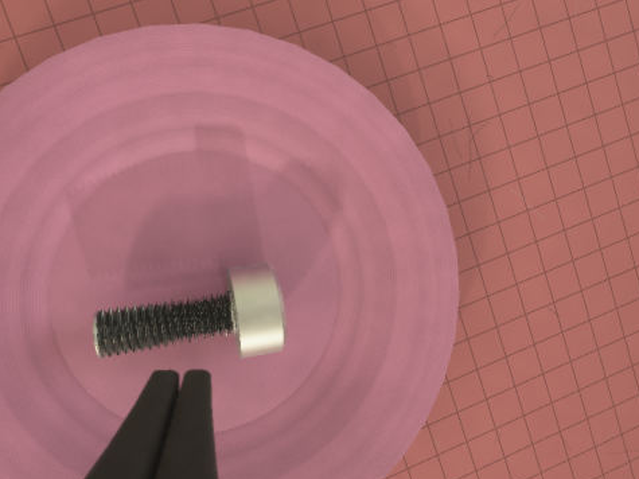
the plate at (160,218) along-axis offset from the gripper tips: 7.3 cm.
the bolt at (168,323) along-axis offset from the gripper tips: 5.1 cm.
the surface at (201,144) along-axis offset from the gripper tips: 7.6 cm.
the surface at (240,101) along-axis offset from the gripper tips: 7.2 cm.
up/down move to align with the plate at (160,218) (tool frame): Up by 2.5 cm.
